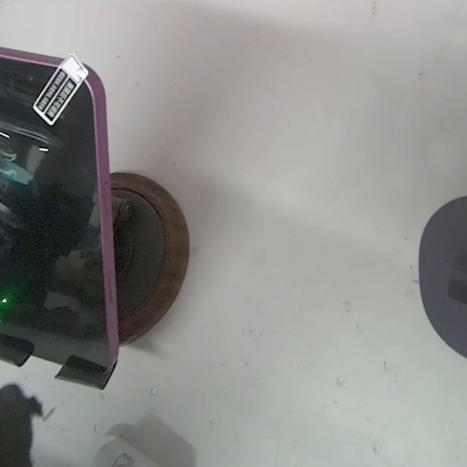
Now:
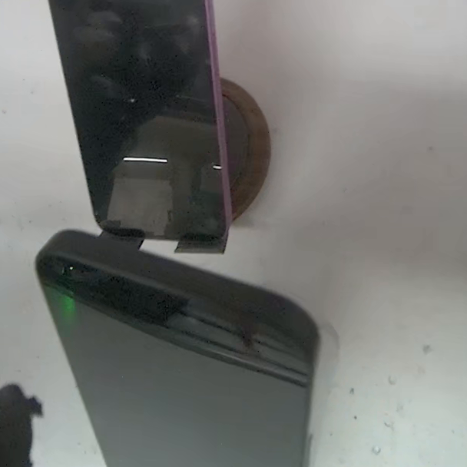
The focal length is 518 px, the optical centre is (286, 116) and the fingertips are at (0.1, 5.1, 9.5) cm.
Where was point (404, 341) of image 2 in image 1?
out of view
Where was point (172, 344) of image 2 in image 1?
out of view
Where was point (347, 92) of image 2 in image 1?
[276, 223]
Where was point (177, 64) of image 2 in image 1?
[66, 207]
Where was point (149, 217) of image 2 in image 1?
[35, 338]
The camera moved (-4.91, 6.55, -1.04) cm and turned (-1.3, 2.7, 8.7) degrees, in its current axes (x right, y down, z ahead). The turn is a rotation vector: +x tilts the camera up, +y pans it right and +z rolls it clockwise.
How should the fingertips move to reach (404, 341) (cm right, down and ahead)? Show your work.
Match in image 1: out of view, so can't triangulate
Estimated depth ~ 25.7 cm
Right of the camera ~ 5.9 cm
Down from the camera ~ 10.4 cm
Offset = (right, down, depth) - fingertips = (5.9, 10.4, 25.7) - (0.1, 5.1, 9.5) = (5.8, 5.3, 16.2) cm
Between the fingers? no
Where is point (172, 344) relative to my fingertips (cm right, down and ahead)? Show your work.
Match in image 1: out of view, so can't triangulate
Estimated depth ~ 12.3 cm
Right of the camera ~ -2.7 cm
Down from the camera ~ 5.1 cm
Offset = (right, down, depth) - fingertips = (-2.7, 5.1, 12.3) - (0.1, 5.1, 9.5) = (-2.8, 0.0, 2.8) cm
Between the fingers? no
